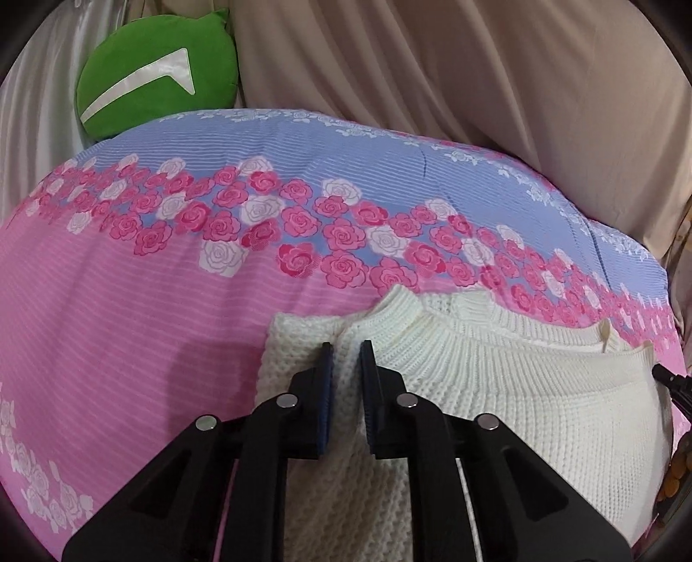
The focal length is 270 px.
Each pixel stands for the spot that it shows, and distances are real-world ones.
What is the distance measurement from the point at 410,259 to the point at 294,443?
0.564 ft

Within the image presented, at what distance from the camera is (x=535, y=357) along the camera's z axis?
0.547 feet

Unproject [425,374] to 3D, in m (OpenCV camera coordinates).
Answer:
(0.045, 0.049, 0.139)

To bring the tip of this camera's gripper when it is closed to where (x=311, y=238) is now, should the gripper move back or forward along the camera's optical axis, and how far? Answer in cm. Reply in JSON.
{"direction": "forward", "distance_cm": 7.2}

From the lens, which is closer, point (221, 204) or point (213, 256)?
point (213, 256)

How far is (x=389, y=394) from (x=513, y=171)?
1.441ft

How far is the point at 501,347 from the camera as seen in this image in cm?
16.8

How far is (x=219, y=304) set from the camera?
0.154 meters

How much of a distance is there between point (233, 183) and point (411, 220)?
6.72 inches

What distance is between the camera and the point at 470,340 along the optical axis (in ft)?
0.546

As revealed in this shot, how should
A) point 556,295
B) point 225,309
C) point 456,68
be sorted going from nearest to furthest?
1. point 225,309
2. point 556,295
3. point 456,68

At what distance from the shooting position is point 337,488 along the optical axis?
8.8 centimetres

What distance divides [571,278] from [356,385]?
320 mm

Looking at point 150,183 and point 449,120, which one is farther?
point 449,120

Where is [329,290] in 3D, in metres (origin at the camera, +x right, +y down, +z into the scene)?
(-0.010, 0.003, 0.178)

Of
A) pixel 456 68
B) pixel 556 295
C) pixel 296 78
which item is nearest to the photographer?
pixel 556 295

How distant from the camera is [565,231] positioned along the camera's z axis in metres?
0.316

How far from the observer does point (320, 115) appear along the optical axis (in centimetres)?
33.3

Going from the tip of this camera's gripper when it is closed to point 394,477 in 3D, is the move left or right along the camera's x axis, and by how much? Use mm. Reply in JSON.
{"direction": "right", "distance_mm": 21}

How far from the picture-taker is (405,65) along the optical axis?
1.180 feet

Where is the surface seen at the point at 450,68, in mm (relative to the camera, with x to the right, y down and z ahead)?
(190, -391, 339)

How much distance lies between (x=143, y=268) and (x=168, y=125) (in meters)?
0.298

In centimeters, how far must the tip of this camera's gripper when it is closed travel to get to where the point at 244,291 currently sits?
7.7

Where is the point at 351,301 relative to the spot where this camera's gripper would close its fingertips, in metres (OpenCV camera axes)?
(0.005, -0.025, 0.046)

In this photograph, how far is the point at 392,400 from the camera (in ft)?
0.267

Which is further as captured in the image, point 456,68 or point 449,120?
point 449,120

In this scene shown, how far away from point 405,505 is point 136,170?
1.273 feet
